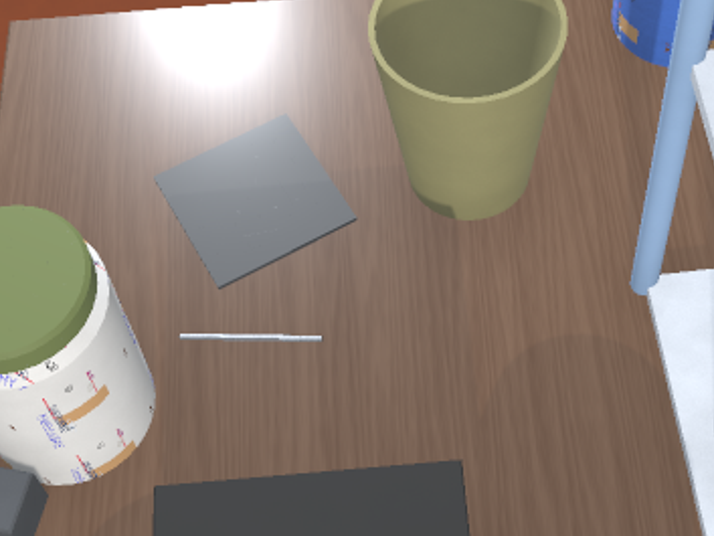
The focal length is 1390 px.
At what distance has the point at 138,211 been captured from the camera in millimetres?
723

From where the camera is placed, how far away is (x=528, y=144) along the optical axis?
2.159 ft

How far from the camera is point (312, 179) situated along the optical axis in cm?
72.2

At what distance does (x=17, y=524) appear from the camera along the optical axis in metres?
0.611

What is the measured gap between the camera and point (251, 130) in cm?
74.1

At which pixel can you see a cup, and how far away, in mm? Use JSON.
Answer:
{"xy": [468, 51], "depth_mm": 693}

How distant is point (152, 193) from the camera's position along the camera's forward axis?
728 mm

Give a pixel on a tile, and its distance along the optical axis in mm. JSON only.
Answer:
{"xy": [253, 201], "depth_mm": 717}

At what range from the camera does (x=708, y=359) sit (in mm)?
647
